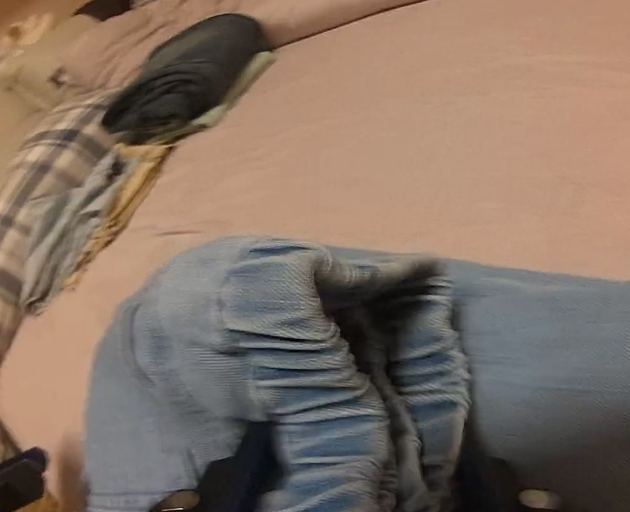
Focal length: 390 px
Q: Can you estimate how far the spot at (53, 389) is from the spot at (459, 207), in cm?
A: 38.9 centimetres
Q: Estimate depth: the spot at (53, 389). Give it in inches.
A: 12.2 inches
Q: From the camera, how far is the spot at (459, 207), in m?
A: 0.176 metres
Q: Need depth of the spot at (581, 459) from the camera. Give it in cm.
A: 7.7 centimetres
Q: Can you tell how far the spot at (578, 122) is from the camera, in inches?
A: 6.8 inches
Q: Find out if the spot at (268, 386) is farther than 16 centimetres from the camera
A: nope
